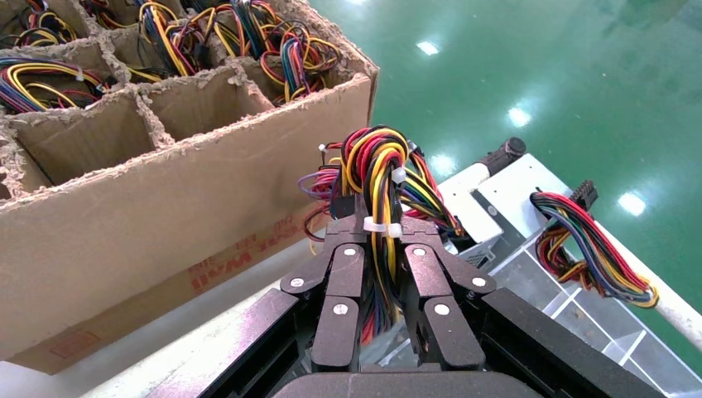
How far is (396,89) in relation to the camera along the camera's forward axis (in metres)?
1.842

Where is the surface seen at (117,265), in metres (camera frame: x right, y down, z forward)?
(-0.184, 0.049, 0.281)

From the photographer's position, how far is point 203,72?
32.6 cm

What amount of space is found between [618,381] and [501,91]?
7.020 feet

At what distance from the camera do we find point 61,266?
25.0 centimetres

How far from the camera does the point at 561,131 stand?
6.077 feet

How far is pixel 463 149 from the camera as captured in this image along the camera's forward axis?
5.538 ft

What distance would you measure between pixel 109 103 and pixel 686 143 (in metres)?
2.638

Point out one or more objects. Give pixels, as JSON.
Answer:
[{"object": "zip-tied wires", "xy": [377, 178]}]

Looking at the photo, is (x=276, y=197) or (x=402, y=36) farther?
(x=402, y=36)

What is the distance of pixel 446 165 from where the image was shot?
162.2cm

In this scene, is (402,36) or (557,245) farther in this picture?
(402,36)

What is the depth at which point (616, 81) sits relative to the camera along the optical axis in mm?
2194

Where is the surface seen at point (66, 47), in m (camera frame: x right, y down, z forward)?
(-0.252, -0.136, 0.314)

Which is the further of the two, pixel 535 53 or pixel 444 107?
pixel 535 53

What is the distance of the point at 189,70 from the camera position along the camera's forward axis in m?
0.336

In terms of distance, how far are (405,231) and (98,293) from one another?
0.918 ft

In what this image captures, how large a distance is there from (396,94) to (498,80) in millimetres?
646
